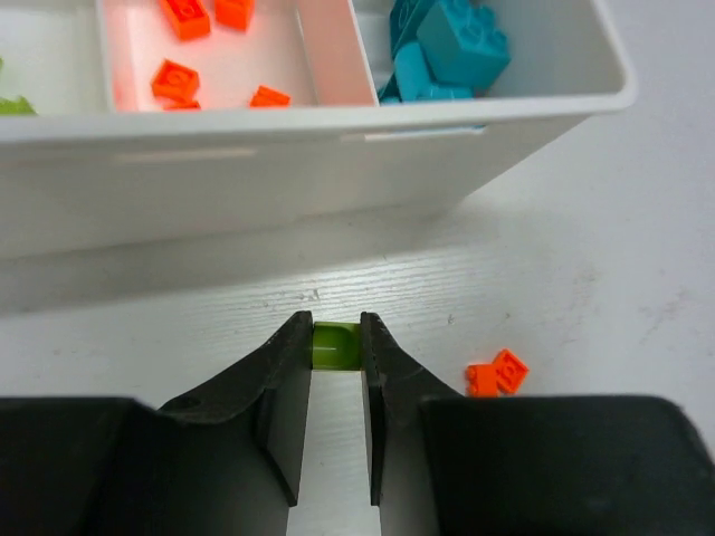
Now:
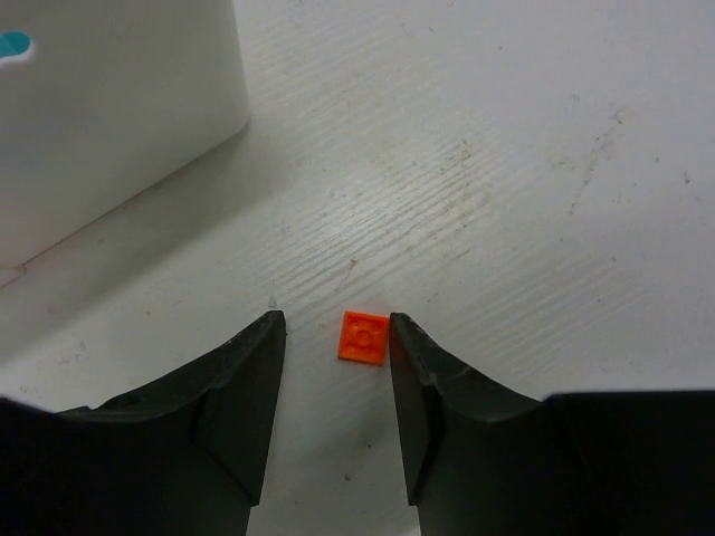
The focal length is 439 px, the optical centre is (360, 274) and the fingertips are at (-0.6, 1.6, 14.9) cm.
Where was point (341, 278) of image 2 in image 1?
[497, 323]
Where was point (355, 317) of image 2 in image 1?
[508, 356]
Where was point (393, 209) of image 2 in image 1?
[541, 292]
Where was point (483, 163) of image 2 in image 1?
[599, 288]
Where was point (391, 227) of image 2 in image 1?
[536, 303]
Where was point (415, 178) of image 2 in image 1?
[558, 278]
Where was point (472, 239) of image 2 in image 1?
[581, 333]
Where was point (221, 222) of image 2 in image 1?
[432, 250]
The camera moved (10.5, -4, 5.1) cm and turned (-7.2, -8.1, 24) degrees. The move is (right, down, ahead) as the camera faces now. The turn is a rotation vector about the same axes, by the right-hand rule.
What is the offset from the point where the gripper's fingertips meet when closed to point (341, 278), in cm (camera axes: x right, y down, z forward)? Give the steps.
Same point in image 1: (497, 323)
Lens distortion: small
Corrected for the turn = (497, 323) rotated by (7.2, 8.1, -24) degrees = (564, 194)
Disparity in x = 564 − 341 = 223 px
Pixels from centre = 564 − 360 = 204 px
Depth = (focal length × move right − pixels from centre × move ahead) / disparity = (439 × 10.5 − 204 × 5.1) / 223 = (4609.5 − 1040.4) / 223 = 3569.1 / 223 = 16.0 cm
Right of the camera = (x − centre x) × depth / focal length = (341 − 360) × 16.0 / 439 = -0.7 cm
Down from the camera = (y − centre y) × depth / focal length = (278 − 274) × 16.0 / 439 = 0.1 cm
Offset = (right, down, depth) − fingertips = (-0.7, 0.1, 16.0) − (-0.6, 1.6, 14.9) = (-0.1, -1.5, 1.1) cm
Between the fingers? no
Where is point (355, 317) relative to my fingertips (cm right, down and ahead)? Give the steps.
Same point in image 1: (508, 356)
Lens distortion: small
Corrected for the turn = (508, 356) rotated by (7.2, 8.1, -24) degrees = (589, 221)
Disparity in x = 589 − 355 = 234 px
Pixels from centre = 589 − 360 = 229 px
Depth = (focal length × move right − pixels from centre × move ahead) / disparity = (439 × 10.5 − 229 × 5.1) / 234 = (4609.5 − 1167.9) / 234 = 3441.6 / 234 = 14.7 cm
Right of the camera = (x − centre x) × depth / focal length = (355 − 360) × 14.7 / 439 = -0.2 cm
Down from the camera = (y − centre y) × depth / focal length = (317 − 274) × 14.7 / 439 = 1.4 cm
Offset = (right, down, depth) − fingertips = (-0.2, 1.4, 14.7) − (-0.6, 1.6, 14.9) = (0.4, -0.2, -0.2) cm
Between the fingers? yes
